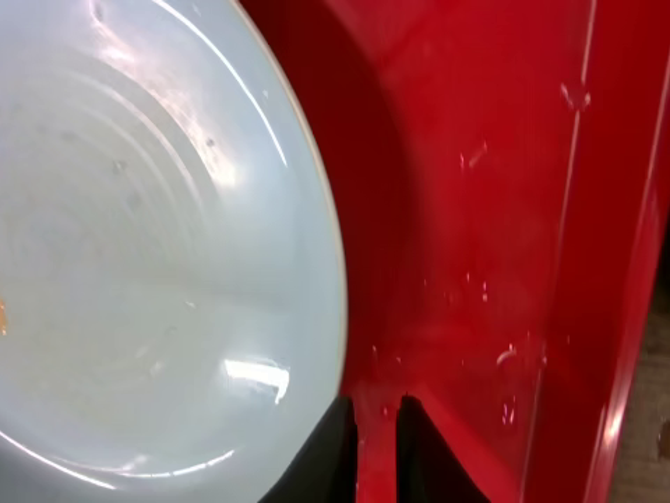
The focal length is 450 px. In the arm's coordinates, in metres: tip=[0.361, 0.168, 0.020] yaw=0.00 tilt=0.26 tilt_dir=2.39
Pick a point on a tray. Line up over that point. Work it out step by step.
Tray: at (492, 210)
Going straight down, the gripper lands at: (394, 356)
Offset right in the image ~ 0.022 m
Offset up in the image ~ 0.041 m
Image right, in the arm's axes = (cos(yaw), sin(yaw)) = (cos(0.00), sin(0.00)) = (1.000, 0.000)
Image up, in the arm's axes = (-sin(yaw), cos(yaw)) = (0.000, 1.000)
Move = offset right * image right + offset up * image up = 0.022 * (1.000, 0.000) + 0.041 * (0.000, 1.000) = (0.022, 0.041) m
Goal = tip + move = (0.361, 0.168) + (0.022, 0.041) = (0.383, 0.209) m
Distance to move = sqrt(0.022**2 + 0.041**2) = 0.047 m
Lined up before the move (within 0.02 m)? 0.047 >= 0.02, so no
